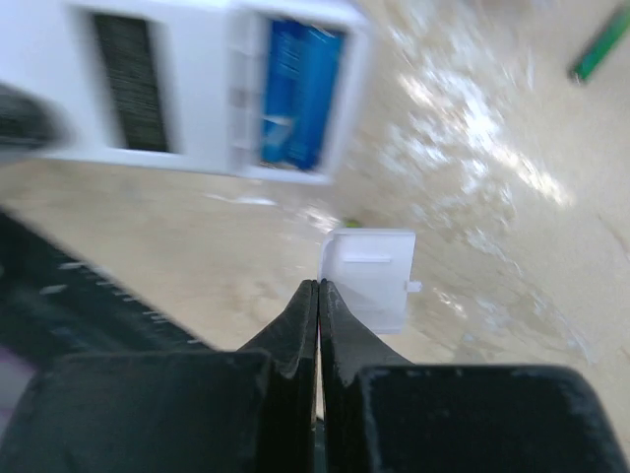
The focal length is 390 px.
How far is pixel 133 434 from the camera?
0.030m

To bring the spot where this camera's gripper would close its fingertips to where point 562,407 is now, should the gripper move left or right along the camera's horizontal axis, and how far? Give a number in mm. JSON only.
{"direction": "right", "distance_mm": 21}

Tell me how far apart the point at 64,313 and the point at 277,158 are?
10.91 inches

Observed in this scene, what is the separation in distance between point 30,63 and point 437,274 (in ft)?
0.768

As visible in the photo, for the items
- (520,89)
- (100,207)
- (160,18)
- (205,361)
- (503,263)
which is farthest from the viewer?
(100,207)

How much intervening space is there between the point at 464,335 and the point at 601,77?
178 millimetres

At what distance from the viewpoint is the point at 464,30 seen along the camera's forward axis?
8.72 inches

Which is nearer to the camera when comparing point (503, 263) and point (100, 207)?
point (503, 263)

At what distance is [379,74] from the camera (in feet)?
0.767

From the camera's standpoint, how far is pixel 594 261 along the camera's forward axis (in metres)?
0.246

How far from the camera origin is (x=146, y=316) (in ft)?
0.979

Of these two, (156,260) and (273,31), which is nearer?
(273,31)

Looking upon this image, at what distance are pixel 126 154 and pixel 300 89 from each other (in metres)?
0.054

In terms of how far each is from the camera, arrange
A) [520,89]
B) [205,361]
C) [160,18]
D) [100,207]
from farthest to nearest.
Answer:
[100,207] → [520,89] → [160,18] → [205,361]

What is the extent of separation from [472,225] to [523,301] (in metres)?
0.064

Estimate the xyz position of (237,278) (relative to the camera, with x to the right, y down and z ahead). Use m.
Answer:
(-0.062, 0.026, 0.282)

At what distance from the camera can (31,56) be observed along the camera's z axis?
9.2cm

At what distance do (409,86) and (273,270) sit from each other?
0.493 feet

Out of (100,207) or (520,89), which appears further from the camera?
(100,207)

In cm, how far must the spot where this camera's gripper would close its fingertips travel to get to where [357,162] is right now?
12.4

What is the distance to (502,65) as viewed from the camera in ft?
0.733

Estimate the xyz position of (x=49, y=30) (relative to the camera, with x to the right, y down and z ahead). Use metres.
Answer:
(-0.063, -0.049, 0.088)

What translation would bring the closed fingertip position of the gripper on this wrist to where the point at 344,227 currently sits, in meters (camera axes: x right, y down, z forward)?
(0.016, -0.028, 0.112)

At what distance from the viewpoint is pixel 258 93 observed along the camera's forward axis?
0.344 feet

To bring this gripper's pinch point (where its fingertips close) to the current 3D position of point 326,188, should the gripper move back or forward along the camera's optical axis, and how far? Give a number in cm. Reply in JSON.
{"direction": "forward", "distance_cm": 10.7}

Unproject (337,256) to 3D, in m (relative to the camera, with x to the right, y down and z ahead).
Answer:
(0.005, 0.005, 0.144)

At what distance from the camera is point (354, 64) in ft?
0.333
